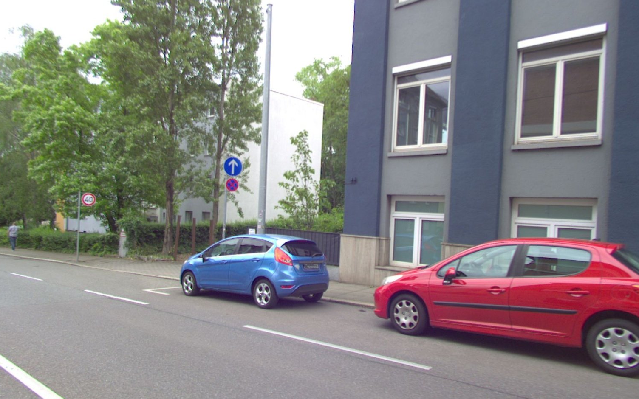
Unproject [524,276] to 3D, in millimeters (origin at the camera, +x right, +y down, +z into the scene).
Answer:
(2566, 936, 5452)

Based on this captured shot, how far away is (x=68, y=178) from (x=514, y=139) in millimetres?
22667

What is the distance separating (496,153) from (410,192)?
2214mm

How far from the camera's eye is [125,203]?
24.4 meters

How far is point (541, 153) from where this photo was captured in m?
9.08

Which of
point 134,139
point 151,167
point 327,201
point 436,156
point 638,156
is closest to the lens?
point 638,156

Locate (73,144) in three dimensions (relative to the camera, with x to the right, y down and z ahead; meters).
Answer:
(-13.98, -3.04, 23.39)

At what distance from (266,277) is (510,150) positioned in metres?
5.84

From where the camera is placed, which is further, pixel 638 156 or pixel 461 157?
pixel 461 157

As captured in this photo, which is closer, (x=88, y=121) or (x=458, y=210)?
(x=458, y=210)

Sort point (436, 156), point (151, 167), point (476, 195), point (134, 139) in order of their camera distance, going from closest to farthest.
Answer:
point (476, 195)
point (436, 156)
point (134, 139)
point (151, 167)

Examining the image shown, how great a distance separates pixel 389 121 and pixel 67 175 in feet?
65.3

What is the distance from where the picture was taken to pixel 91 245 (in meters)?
22.0

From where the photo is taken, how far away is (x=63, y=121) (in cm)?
2233

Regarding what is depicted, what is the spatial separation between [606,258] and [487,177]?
457cm

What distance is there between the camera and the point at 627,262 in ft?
16.1

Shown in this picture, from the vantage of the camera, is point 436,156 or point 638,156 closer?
point 638,156

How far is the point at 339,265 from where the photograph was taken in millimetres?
11404

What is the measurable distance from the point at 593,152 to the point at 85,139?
24.9 metres

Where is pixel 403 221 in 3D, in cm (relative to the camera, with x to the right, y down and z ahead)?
(219, 56, 1121)

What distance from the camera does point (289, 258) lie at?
26.5ft

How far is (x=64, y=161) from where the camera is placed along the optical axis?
2303 centimetres

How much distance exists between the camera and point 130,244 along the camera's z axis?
19993mm
